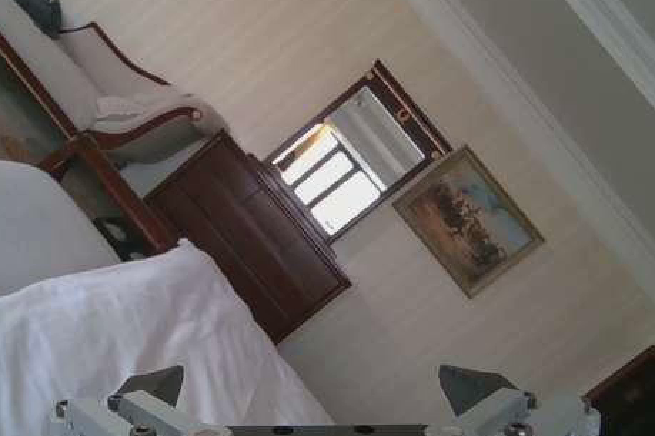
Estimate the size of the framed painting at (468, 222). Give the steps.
True size ≈ 81.2 cm
Opposite edges: (428, 173), (507, 268)
Apparent size = √((507 − 428)² + (268 − 173)²) = 124 px
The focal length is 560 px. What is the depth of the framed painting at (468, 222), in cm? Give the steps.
Depth = focal length × true size ÷ apparent size = 560 × 81.2 ÷ 124 = 366.7 cm
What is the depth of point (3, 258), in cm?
112.6
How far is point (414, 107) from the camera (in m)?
3.55
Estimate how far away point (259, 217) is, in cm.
327.2
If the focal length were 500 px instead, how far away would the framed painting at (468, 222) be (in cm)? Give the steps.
Depth = focal length × true size ÷ apparent size = 500 × 81.2 ÷ 124 = 327.4 cm
